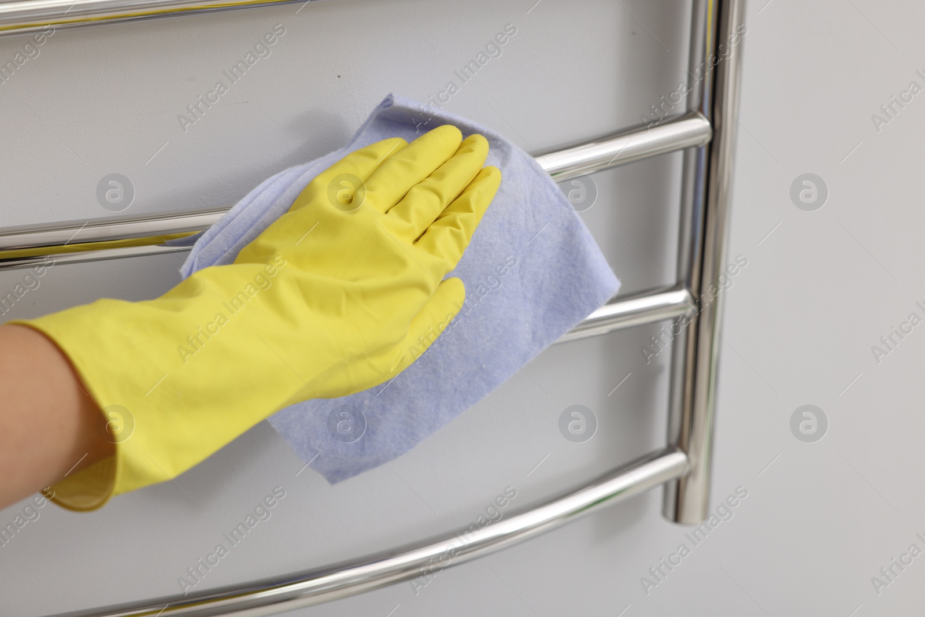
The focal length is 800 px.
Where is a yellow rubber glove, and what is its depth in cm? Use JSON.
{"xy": [280, 314], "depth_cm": 36.7}
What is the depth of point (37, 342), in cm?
31.9
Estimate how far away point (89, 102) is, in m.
0.456
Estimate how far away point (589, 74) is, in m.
0.544
